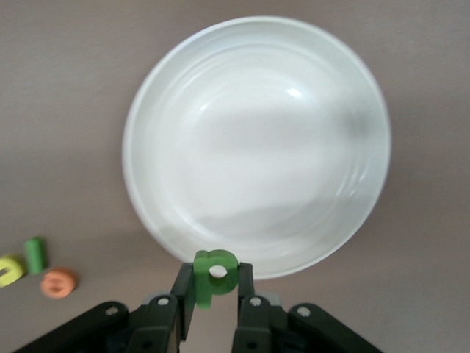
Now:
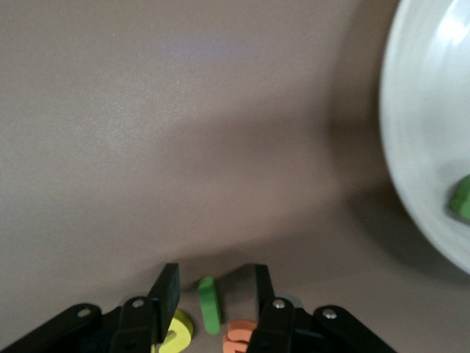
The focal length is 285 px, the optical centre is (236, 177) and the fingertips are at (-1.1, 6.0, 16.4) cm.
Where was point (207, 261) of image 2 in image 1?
[31, 227]
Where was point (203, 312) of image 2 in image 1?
[28, 259]
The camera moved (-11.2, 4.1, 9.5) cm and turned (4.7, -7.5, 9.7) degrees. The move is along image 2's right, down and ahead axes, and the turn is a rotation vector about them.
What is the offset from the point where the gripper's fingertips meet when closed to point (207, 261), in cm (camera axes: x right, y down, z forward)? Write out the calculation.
Same point in image 1: (31, 227)
Lens distortion: small
Without the rotation = (31, 227) rotated by (-4.7, 7.5, -9.7) degrees = (91, 276)
Disparity in x = 91 − 207 = -116 px
Pixels from centre = 91 − 236 = -145 px
Depth = (focal length × move right − pixels from centre × move ahead) / disparity = (285 × (-11.2) − (-145) × 9.5) / (-116) = (-3192 − (-1377.5)) / (-116) = -1814.5 / (-116) = 15.6 cm
Right of the camera = (x − centre x) × depth / focal length = (207 − 236) × 15.6 / 285 = -1.6 cm
Down from the camera = (y − centre y) × depth / focal length = (261 − 177) × 15.6 / 285 = 4.6 cm
Offset = (right, down, depth) − fingertips = (-1.6, 4.6, 15.6) − (-1.1, 6.0, 16.4) = (-0.5, -1.4, -0.8) cm
Between the fingers? maybe
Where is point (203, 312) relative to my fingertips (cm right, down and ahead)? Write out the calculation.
Same point in image 1: (28, 259)
Lens distortion: small
Without the rotation = (28, 259) rotated by (-4.7, 7.5, -9.7) degrees = (92, 307)
Disparity in x = 92 − 203 = -111 px
Pixels from centre = 92 − 236 = -144 px
Depth = (focal length × move right − pixels from centre × move ahead) / disparity = (285 × (-11.2) − (-144) × 9.5) / (-111) = (-3192 − (-1368)) / (-111) = -1824 / (-111) = 16.4 cm
Right of the camera = (x − centre x) × depth / focal length = (203 − 236) × 16.4 / 285 = -1.9 cm
Down from the camera = (y − centre y) × depth / focal length = (312 − 177) × 16.4 / 285 = 7.8 cm
Offset = (right, down, depth) − fingertips = (-1.9, 7.8, 16.4) − (-1.1, 6.0, 16.4) = (-0.8, 1.8, 0.0) cm
Between the fingers? maybe
